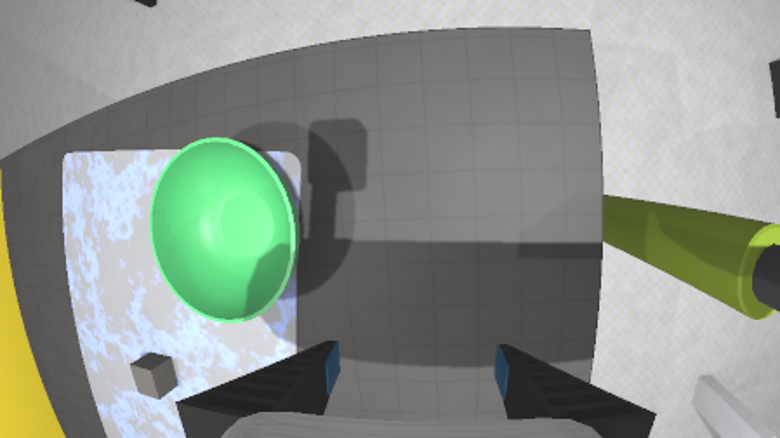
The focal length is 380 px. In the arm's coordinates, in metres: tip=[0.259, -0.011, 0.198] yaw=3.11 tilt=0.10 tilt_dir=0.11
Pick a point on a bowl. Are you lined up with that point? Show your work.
Bowl: at (224, 230)
Spot straight below the gripper: (437, 273)
Offset right in the image ≈ -0.182 m
Offset up in the image ≈ 0.028 m
Image right, in the arm's axes = (cos(yaw), sin(yaw)) = (cos(3.11), sin(3.11)) = (-1.000, 0.032)
Image up, in the arm's axes = (-sin(yaw), cos(yaw)) = (-0.032, -1.000)
Move = offset right × image right + offset up × image up = -0.182 × (-1.000, 0.032) + 0.028 × (-0.032, -1.000) = (0.181, -0.034) m
Goal = tip + move = (0.259, -0.011) + (0.181, -0.034) = (0.440, -0.045) m
Length of the move = √(0.181² + (-0.034)²) = 0.184 m
Lined up (within 0.02 m)? 0.184 ≥ 0.02, so no
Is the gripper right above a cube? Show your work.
Cube: at (153, 374)
Spot straight below the gripper: (437, 273)
Offset right in the image ≈ -0.279 m
Offset up in the image ≈ -0.119 m
Image right, in the arm's axes = (cos(yaw), sin(yaw)) = (cos(3.11), sin(3.11)) = (-1.000, 0.032)
Image up, in the arm's axes = (-sin(yaw), cos(yaw)) = (-0.032, -1.000)
Move = offset right × image right + offset up × image up = -0.279 × (-1.000, 0.032) + (-0.119) × (-0.032, -1.000) = (0.283, 0.110) m
Goal = tip + move = (0.259, -0.011) + (0.283, 0.110) = (0.542, 0.099) m
Length of the move = √(0.283² + 0.110²) = 0.304 m
Lined up (within 0.02 m)? 0.304 ≥ 0.02, so no
